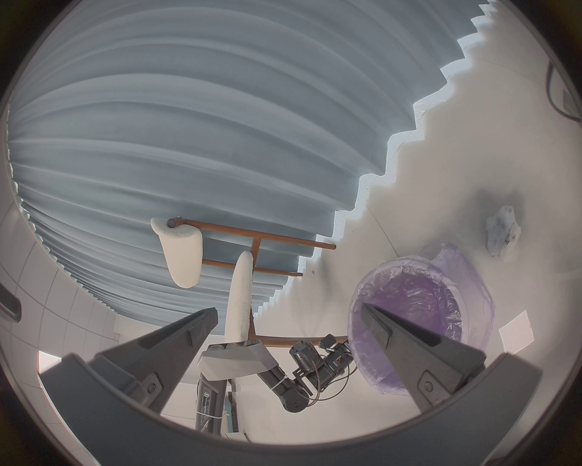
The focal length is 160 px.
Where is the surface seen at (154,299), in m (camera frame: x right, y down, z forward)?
(-1.465, 0.723, 1.271)

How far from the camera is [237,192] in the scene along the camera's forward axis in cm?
58.5

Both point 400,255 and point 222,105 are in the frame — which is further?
point 400,255

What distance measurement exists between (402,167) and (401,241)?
279 mm

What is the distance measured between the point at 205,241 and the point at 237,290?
461 mm

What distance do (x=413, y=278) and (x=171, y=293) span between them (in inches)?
64.85

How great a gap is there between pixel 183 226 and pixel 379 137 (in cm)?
77.4

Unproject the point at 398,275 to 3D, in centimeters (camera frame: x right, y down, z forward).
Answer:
(18.4, 7.3, 23.1)

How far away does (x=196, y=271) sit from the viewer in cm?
68.9

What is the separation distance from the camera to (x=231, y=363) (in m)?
0.227

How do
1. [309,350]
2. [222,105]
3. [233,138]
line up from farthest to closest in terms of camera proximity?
[233,138], [222,105], [309,350]

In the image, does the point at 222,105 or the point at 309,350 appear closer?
the point at 309,350

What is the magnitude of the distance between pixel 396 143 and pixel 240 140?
59.4cm

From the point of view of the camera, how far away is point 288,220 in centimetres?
67.2

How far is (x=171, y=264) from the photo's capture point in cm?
62.5

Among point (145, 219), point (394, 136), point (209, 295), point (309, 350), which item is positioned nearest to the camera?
point (309, 350)

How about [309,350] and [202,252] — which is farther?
[202,252]

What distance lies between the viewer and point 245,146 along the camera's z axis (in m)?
0.453

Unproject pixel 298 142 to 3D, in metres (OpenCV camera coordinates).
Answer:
(0.026, -0.309, 0.496)

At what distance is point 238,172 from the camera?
466 millimetres

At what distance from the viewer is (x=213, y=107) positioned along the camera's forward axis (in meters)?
0.364

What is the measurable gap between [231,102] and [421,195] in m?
0.626

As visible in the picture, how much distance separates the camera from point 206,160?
417 mm
